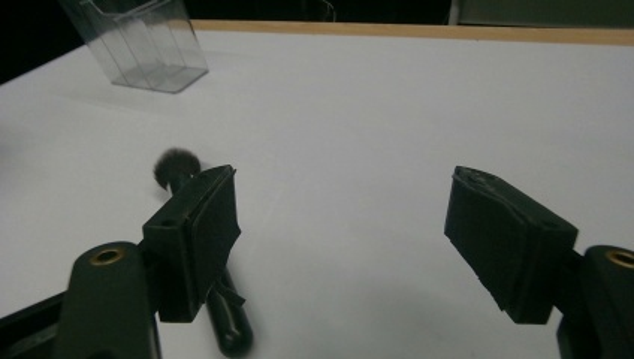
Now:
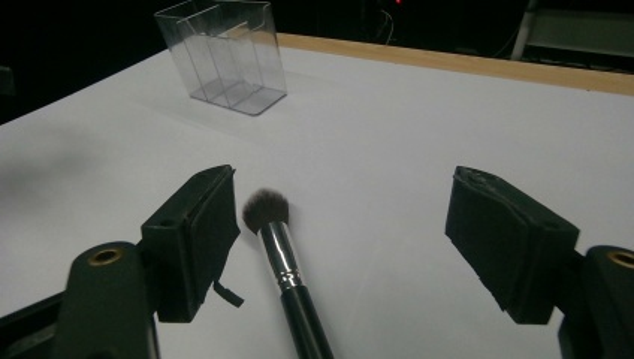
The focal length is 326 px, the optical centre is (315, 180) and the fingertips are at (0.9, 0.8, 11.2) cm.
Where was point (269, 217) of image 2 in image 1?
[178, 172]
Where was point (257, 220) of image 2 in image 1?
[166, 176]
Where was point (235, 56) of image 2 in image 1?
[153, 44]
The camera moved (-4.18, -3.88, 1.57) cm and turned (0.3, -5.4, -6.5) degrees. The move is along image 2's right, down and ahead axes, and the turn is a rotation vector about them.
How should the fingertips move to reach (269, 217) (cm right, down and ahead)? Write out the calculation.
Match in image 1: (178, 172)
Lens distortion: small
Without the rotation = (178, 172) rotated by (-0.3, 5.4, 6.5) degrees = (214, 161)
Parallax in y = 161 − 217 = -56 px
Pixels from centre = 161 − 180 = -19 px
Depth = (focal length × move down − pixels from centre × move ahead) / parallax = (326 × (-3.88) − (-19) × 1.57) / (-56) = (-1264.88 − (-29.83)) / (-56) = -1235.05 / (-56) = 22.1 cm
Right of the camera = (x − centre x) × depth / focal length = (269 − 315) × 22.1 / 326 = -3.1 cm
Down from the camera = (y − centre y) × depth / focal length = (217 − 180) × 22.1 / 326 = 2.5 cm
From the fingertips = (right, down, depth) − fingertips = (-3.1, 2.5, 22.1) − (0.9, 0.8, 11.2) = (-4.0, 1.7, 10.9) cm
Between the fingers? no
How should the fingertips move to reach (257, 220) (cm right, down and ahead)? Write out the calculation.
Match in image 1: (166, 176)
Lens distortion: small
Without the rotation = (166, 176) rotated by (-0.3, 5.4, 6.5) degrees = (203, 163)
Parallax in y = 163 − 220 = -57 px
Pixels from centre = 163 − 180 = -17 px
Depth = (focal length × move down − pixels from centre × move ahead) / parallax = (326 × (-3.88) − (-17) × 1.57) / (-57) = (-1264.88 − (-26.69)) / (-57) = -1238.19 / (-57) = 21.7 cm
Right of the camera = (x − centre x) × depth / focal length = (257 − 315) × 21.7 / 326 = -3.9 cm
Down from the camera = (y − centre y) × depth / focal length = (220 − 180) × 21.7 / 326 = 2.7 cm
From the fingertips = (right, down, depth) − fingertips = (-3.9, 2.7, 21.7) − (0.9, 0.8, 11.2) = (-4.8, 1.9, 10.5) cm
Between the fingers? no
